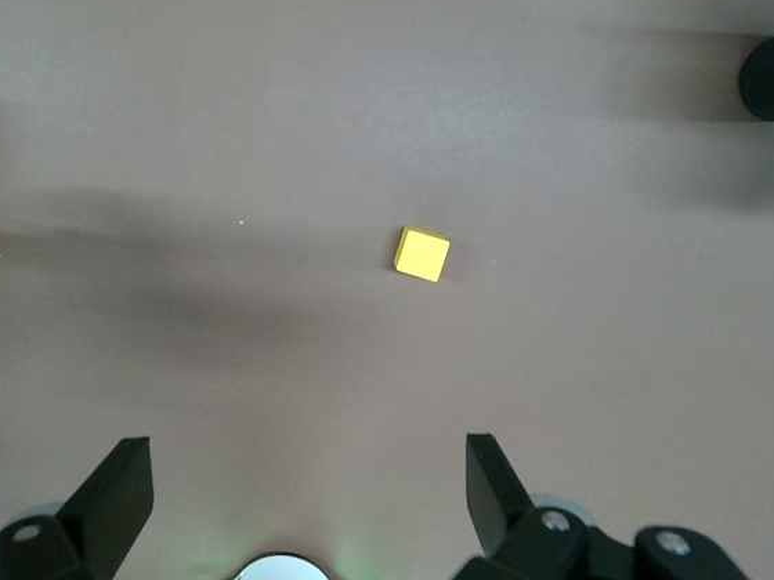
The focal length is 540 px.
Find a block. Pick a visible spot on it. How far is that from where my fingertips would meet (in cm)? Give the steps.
Where the fingertips would meet: at (309, 445), depth ≈ 16.4 cm
Block: at (423, 254), depth ≈ 60.8 cm
Forward = object depth − fingertip depth = 60.8 − 16.4 = 44.4 cm
Right of the fingertips ≈ 10.0 cm
Down from the fingertips ≈ -5.5 cm
Distance = √(forward² + right² + down²) = √(44.4² + 10.0² + (-5.5)²) = 45.8 cm
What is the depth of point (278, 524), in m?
0.723
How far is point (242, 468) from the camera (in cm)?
71.2
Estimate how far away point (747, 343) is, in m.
0.657
